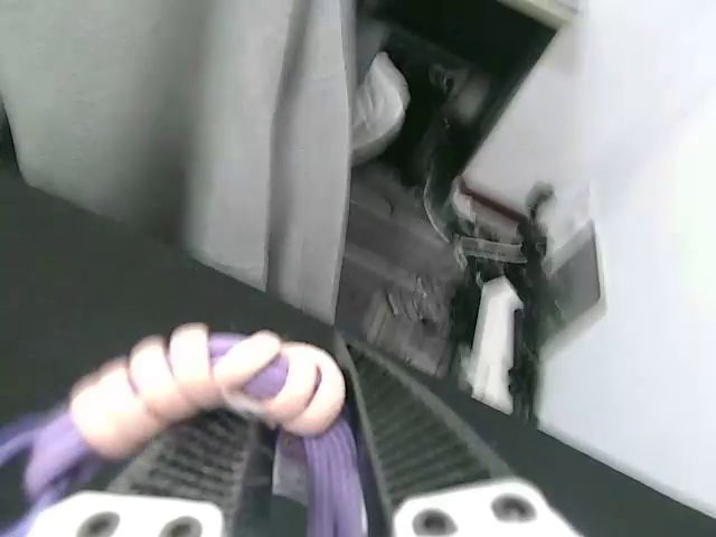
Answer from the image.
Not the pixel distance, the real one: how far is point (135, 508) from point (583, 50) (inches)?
61.8
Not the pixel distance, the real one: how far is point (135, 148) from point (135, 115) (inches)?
1.3
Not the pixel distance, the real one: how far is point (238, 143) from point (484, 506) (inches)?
17.9
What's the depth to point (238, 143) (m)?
0.486
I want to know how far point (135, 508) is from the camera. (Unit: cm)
7.3
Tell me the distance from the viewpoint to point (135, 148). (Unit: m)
0.488
